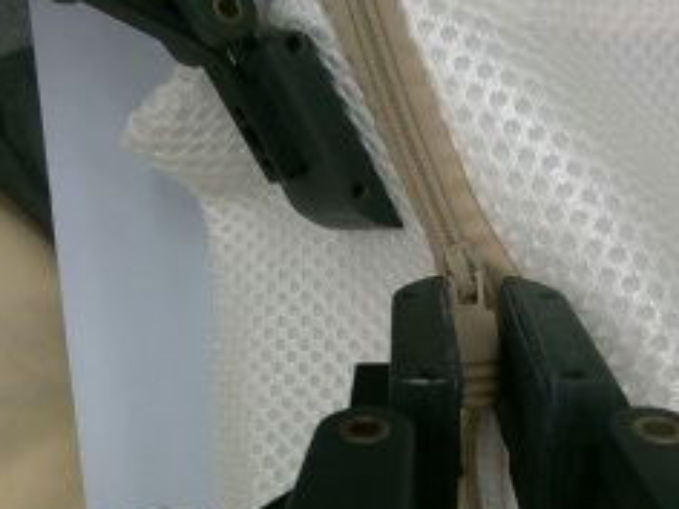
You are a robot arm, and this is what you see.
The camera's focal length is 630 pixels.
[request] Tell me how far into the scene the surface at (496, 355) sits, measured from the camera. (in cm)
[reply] 8.9 centimeters
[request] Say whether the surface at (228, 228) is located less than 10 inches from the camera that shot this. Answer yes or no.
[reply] Yes
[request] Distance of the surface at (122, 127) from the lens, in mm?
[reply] 196 millimeters
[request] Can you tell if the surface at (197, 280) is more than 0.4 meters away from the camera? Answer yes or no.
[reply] No
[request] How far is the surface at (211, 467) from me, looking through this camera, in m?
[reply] 0.170 meters
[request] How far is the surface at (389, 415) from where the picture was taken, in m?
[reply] 0.069 meters
